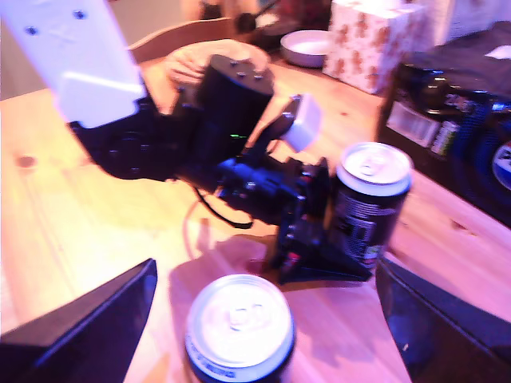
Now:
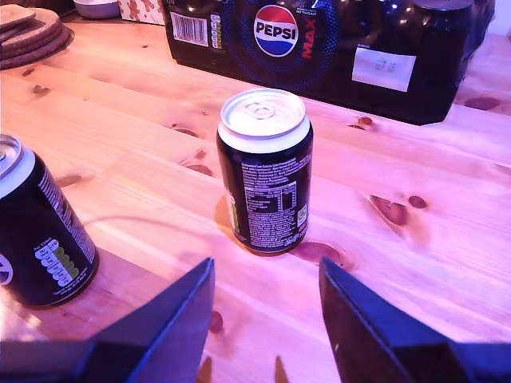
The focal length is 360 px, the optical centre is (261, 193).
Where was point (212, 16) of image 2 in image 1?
[446, 123]
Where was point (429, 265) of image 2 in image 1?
out of view
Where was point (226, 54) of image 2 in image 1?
[445, 163]
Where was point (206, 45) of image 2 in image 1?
[423, 145]
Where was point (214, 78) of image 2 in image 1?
[417, 179]
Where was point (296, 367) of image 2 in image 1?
out of view
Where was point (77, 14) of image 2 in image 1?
[280, 56]
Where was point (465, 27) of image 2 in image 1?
out of view
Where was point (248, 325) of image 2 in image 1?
out of view
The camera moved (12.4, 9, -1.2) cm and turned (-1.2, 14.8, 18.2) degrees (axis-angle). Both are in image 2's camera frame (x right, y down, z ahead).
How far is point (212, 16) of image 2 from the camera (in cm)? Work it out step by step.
Same point in image 1: (446, 123)
Lens distortion: small
Without the rotation = (446, 123) rotated by (1.2, -14.8, -18.2) degrees = (313, 85)
Shift in x = 313 - 212 = 101 px
Pixels from centre = 313 - 261 = 52 px
Depth = (focal length × move right - pixels from centre × move ahead) / shift = (360 × 12.4 - 52 × (-1.2)) / 101 = (4464 - (-62.4)) / 101 = 4526.4 / 101 = 44.8 cm
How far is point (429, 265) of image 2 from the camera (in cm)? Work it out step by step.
Same point in image 1: out of view, so can't triangulate
Estimated depth ≈ 27.3 cm
